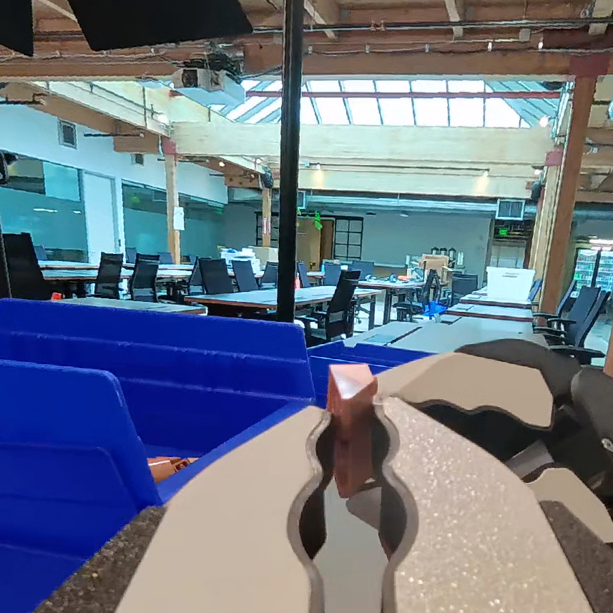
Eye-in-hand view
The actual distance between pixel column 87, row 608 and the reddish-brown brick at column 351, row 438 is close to 0.074m.
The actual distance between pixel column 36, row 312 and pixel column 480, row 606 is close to 0.467m.
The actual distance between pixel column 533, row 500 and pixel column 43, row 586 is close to 0.227m.
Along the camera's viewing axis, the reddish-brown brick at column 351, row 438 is 0.133m out.
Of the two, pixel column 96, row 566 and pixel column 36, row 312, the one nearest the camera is pixel column 96, row 566.
